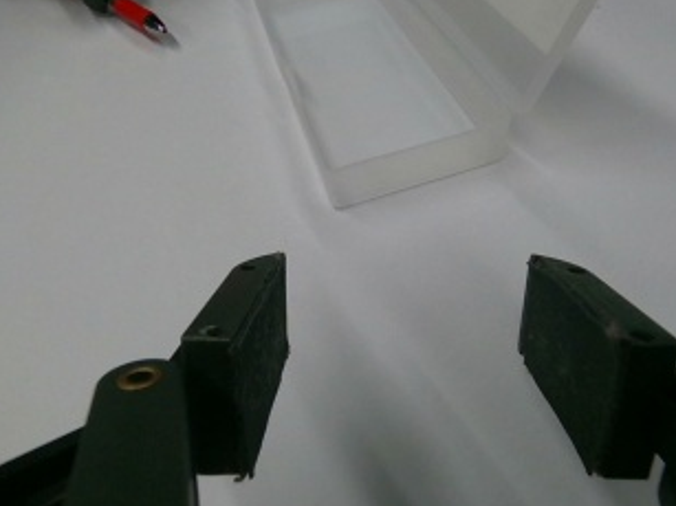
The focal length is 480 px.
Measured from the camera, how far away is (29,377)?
152mm

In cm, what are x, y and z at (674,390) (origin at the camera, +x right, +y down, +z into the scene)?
(4.8, 2.0, 6.6)

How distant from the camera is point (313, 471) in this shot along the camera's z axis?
12.2cm

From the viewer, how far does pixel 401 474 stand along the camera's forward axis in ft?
0.389

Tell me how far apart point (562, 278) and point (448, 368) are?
5.6cm

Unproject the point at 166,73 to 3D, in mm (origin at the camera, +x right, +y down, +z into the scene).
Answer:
(-89, -93, 252)

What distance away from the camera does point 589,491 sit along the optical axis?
10.9 centimetres

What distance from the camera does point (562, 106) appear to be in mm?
192

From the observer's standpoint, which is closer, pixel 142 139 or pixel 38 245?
pixel 38 245

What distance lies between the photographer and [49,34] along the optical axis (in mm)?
301

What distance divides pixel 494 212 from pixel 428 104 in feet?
0.215

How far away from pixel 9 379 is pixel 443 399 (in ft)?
0.437

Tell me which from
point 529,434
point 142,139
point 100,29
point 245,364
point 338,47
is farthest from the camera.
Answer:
point 100,29

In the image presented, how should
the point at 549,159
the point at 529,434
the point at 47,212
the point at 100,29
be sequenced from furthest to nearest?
the point at 100,29 > the point at 47,212 > the point at 549,159 > the point at 529,434

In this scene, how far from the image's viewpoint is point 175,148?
0.212 m

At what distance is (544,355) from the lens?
0.291 ft

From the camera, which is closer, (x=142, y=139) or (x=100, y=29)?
(x=142, y=139)

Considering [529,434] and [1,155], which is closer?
[529,434]

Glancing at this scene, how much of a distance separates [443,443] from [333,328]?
0.046m

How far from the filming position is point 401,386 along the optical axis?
5.20 inches

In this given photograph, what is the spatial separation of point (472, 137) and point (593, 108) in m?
0.062

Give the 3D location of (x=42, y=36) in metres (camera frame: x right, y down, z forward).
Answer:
(-0.182, -0.134, 0.301)
